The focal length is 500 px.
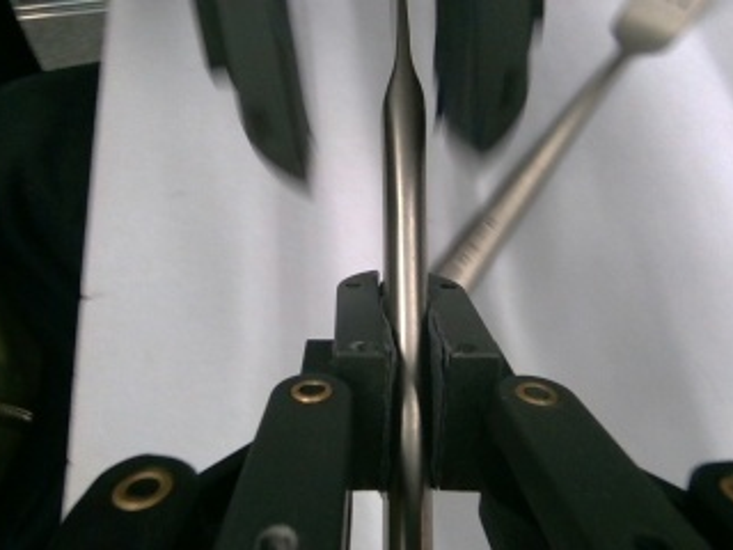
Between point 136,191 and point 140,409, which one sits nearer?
point 140,409

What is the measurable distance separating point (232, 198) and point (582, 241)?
11.7 cm

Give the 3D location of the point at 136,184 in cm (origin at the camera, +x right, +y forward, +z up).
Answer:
(-8.1, 17.1, 3.2)

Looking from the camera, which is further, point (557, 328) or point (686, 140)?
point (686, 140)

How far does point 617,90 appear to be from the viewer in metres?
0.18

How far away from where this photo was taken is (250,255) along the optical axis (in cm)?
16.1

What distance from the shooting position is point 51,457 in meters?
0.20

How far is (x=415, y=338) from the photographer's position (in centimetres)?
8.8

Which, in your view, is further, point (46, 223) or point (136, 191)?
point (46, 223)

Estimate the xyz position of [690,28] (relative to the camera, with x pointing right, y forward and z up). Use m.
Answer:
(0.125, 0.196, 0.095)

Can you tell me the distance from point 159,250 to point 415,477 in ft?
0.39

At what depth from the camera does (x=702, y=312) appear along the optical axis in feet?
0.51

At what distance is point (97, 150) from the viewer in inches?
6.93

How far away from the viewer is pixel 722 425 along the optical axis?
5.65 inches

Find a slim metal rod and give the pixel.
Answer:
(406, 173)

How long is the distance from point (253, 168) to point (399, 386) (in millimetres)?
114

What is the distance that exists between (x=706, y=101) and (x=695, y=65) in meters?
0.02

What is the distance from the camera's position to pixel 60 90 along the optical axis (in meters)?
0.25
